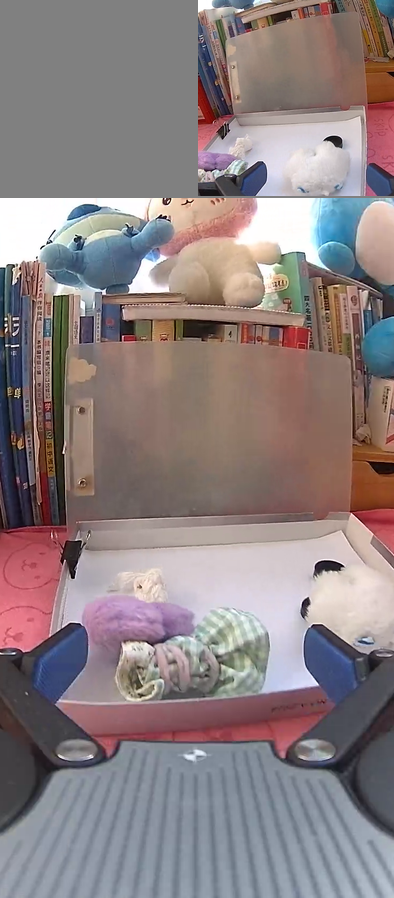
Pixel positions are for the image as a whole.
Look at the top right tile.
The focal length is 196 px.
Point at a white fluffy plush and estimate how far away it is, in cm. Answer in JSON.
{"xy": [317, 174], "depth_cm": 23.7}
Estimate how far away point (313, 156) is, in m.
0.258
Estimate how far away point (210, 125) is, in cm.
48.2
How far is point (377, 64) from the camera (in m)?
0.396
